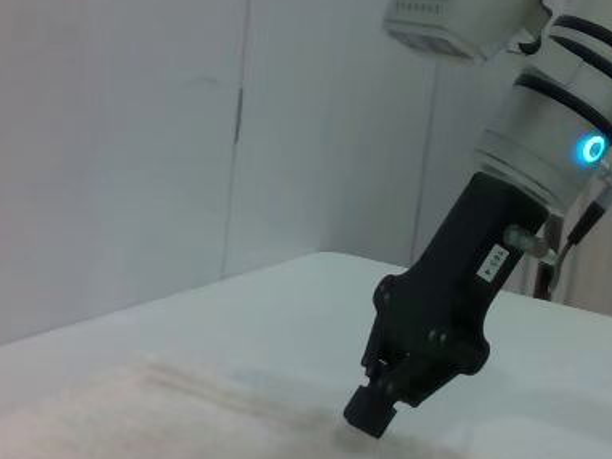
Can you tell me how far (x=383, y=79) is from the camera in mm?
987

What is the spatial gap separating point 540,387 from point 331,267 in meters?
0.30

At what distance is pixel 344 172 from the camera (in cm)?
95.7

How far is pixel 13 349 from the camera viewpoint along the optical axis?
610 mm

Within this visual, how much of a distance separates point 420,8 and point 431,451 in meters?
0.23

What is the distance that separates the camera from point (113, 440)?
1.604ft

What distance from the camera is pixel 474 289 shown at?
1.537 feet

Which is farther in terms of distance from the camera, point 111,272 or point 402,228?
point 402,228

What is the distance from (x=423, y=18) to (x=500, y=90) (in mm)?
880

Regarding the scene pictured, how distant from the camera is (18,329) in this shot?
0.62 m

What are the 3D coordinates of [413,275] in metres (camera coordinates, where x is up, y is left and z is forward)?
(-0.023, -0.054, 0.490)

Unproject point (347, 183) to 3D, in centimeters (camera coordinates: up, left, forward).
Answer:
(4.6, -4.1, 96.9)

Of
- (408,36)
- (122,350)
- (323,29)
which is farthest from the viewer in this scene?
(323,29)

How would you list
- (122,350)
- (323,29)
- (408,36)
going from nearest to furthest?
(408,36), (122,350), (323,29)

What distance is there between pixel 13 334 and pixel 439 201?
26.02 inches

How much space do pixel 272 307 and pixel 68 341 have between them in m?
0.17

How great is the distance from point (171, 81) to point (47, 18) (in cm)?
12.5

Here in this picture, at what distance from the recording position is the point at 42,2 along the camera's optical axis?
1.929ft

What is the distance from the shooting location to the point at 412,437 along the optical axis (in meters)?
0.52

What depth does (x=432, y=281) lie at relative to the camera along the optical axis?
0.48m

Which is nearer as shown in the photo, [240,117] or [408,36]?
[408,36]

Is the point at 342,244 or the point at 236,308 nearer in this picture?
the point at 236,308

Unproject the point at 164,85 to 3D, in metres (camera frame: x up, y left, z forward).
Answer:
(0.102, 0.099, 0.698)
